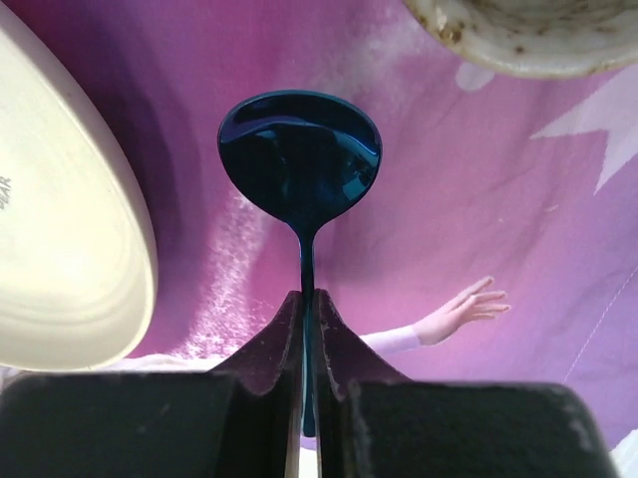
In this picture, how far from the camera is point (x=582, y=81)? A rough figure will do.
Around 10 cm
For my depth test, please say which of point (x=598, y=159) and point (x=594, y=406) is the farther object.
Point (x=594, y=406)
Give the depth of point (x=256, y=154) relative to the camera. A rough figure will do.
Around 11 cm
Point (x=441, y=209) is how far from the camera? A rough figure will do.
Around 13 cm
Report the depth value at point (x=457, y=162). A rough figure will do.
Around 12 cm
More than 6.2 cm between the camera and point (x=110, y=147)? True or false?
True
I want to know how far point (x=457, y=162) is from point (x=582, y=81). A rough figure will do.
Around 4 cm
